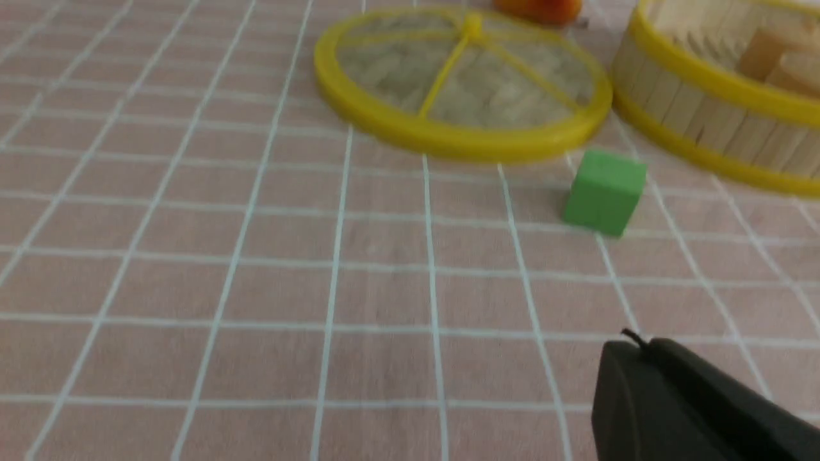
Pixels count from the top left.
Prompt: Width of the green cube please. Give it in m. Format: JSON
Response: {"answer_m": 0.035}

